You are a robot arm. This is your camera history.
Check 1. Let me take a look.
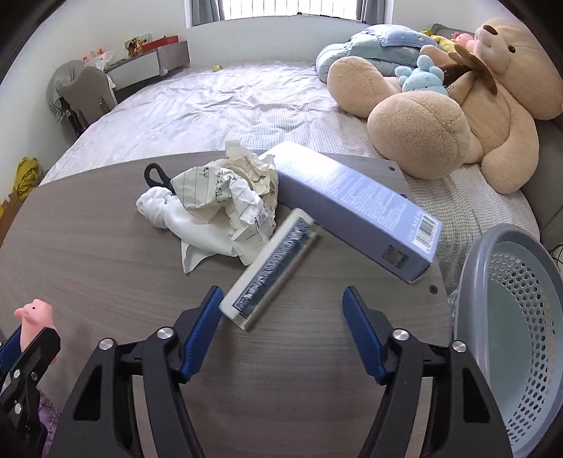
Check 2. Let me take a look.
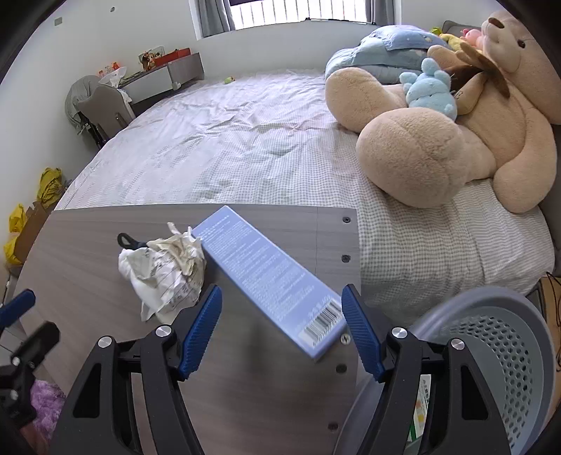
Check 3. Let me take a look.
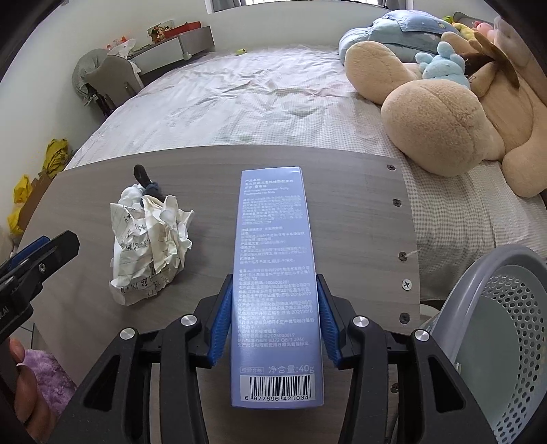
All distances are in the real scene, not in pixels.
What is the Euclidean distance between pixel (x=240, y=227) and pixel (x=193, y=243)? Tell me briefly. Close to 59 mm.
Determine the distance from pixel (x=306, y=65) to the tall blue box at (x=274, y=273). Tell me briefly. Estimated: 951 mm.
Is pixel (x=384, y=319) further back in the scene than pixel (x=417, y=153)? no
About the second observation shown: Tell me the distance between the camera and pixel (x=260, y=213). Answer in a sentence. Pixel (x=260, y=213) sits about 234 mm away.
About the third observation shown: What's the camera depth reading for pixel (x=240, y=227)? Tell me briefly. 125 mm from the camera.
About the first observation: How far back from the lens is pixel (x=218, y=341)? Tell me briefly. Roughly 116 mm from the viewpoint.
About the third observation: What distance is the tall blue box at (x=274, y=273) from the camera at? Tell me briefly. Maybe 108 mm.
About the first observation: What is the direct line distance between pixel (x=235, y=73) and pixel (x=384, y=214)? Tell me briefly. Close to 1198 mm.
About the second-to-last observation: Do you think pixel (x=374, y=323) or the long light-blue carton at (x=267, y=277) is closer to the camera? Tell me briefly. Going with pixel (x=374, y=323).
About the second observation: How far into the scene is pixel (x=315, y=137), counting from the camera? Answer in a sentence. The depth is 514 mm.
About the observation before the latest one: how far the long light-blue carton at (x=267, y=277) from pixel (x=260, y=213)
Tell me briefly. About 98 mm.
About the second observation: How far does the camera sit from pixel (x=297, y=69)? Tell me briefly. About 1120 mm from the camera.
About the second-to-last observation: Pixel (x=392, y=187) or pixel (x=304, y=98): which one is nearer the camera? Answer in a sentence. That would be pixel (x=392, y=187).
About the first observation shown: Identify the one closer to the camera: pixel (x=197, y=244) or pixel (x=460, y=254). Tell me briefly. Pixel (x=197, y=244), it seems.
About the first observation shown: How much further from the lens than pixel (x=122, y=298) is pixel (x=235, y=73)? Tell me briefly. Approximately 757 mm.
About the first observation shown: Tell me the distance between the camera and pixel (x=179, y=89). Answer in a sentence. The camera is 764 mm from pixel (x=179, y=89).
